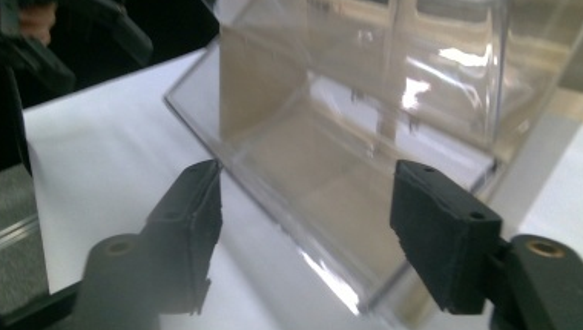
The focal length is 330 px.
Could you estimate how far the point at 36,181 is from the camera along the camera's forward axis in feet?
1.174

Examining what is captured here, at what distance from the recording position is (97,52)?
2.837 ft

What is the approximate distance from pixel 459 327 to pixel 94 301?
0.765 feet

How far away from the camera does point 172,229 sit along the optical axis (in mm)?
67

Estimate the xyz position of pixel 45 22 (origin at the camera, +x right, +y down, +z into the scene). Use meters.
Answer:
(-0.215, -0.125, 0.278)

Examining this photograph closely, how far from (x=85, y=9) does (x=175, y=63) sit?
0.988ft

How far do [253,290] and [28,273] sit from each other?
1.250 metres

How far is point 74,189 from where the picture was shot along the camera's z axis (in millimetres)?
343

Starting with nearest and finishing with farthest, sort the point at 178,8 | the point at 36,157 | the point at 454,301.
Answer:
the point at 454,301, the point at 36,157, the point at 178,8

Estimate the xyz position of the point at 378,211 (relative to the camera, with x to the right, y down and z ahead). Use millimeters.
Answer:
(74, 40, 291)

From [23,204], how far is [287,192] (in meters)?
1.522

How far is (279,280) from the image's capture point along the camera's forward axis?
0.825 feet

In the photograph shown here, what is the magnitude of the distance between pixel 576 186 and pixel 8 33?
45.7 cm

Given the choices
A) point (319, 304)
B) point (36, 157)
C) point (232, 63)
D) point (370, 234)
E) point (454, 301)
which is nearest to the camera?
point (454, 301)

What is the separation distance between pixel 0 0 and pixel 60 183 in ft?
0.640

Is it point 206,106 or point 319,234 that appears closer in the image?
point 319,234

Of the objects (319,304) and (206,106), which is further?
(206,106)

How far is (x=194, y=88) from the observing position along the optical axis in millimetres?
315

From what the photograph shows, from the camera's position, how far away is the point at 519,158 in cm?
15.8

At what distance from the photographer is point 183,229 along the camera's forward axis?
6.8cm

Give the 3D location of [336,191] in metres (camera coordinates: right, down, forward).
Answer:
(0.042, 0.024, 0.313)

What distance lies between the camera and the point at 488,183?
153mm

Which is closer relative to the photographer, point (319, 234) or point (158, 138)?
point (319, 234)
